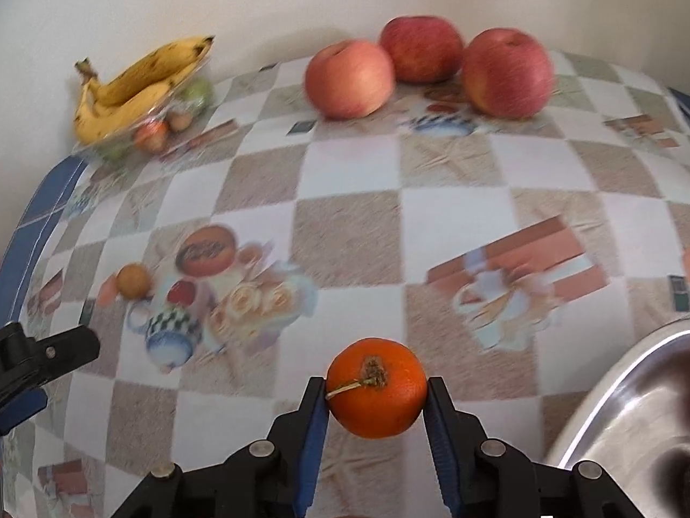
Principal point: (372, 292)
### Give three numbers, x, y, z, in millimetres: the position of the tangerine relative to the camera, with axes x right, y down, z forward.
(2, 30, 103)

